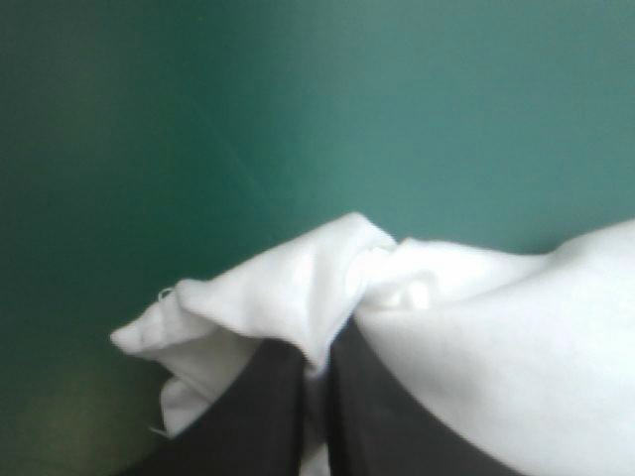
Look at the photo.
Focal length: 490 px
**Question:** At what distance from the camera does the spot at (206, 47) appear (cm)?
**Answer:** It's 16.2 cm away.

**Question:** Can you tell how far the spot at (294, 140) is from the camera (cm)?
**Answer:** The spot at (294, 140) sits about 15.6 cm away.

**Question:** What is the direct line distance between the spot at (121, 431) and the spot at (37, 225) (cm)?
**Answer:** Best guess: 6.6 cm.

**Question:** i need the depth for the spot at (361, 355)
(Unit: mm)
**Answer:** Looks like 92 mm.

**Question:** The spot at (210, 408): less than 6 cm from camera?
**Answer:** No.

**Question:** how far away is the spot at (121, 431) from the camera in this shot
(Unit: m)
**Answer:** I'd estimate 0.140 m.

